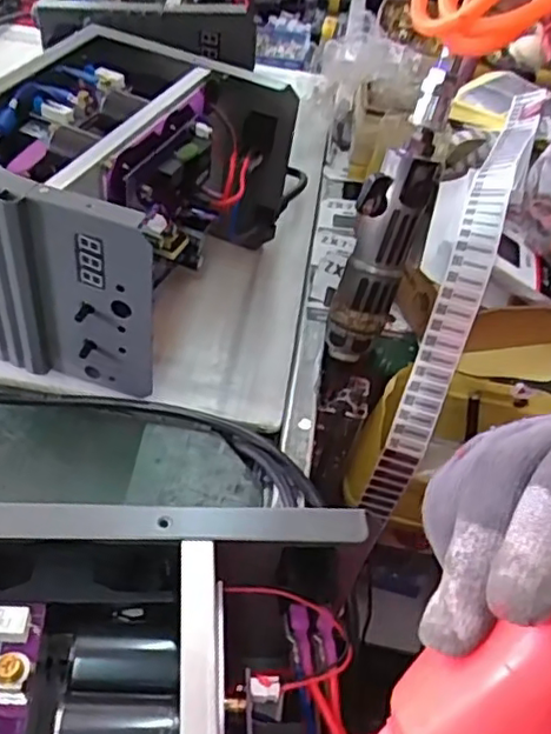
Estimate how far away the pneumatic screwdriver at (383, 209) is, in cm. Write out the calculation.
Opposite edges: (447, 53), (335, 360)
Actual size parallel to the image plane ≈ 22.6 cm
Apparent size = sqrt((447 - 335)^2 + (360 - 53)^2) = 327 px
Focal length ≈ 690 px
Depth = focal length * actual size / apparent size = 690 * 22.6 / 327 = 47.7 cm
